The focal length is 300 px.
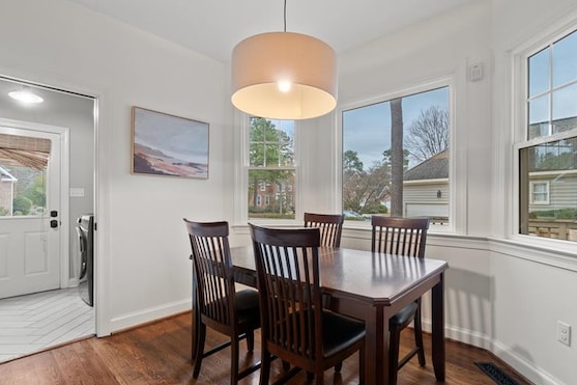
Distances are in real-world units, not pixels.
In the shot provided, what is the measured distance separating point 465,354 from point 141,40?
151 inches

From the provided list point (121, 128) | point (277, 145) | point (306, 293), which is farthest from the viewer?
point (277, 145)

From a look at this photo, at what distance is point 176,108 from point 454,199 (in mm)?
2788

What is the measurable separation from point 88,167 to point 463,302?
4.62 metres

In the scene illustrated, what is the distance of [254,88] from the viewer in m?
2.07

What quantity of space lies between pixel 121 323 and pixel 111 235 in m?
0.79

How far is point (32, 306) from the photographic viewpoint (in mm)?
3235

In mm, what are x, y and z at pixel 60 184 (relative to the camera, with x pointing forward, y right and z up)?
(3852, -2883, 101)

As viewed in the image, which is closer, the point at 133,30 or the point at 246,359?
the point at 246,359

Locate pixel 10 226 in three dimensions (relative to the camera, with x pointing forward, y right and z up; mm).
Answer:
(3514, -3198, -398)

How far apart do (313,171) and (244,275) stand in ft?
6.21

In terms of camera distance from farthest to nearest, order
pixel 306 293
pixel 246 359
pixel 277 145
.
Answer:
pixel 277 145 → pixel 246 359 → pixel 306 293

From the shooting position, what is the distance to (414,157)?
9.21ft

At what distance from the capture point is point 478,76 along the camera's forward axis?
2.34 metres

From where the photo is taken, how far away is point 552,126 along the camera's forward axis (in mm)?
1878

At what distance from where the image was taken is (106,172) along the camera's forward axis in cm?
262

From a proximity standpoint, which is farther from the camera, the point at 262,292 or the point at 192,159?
the point at 192,159

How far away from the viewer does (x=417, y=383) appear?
1.84 m

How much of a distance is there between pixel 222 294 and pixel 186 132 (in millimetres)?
1957

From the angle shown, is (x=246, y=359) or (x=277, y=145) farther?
(x=277, y=145)

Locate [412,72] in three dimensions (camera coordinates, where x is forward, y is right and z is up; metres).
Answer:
(2.73, 1.15, 1.10)

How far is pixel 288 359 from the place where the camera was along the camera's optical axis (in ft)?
4.75

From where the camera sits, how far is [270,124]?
352 cm
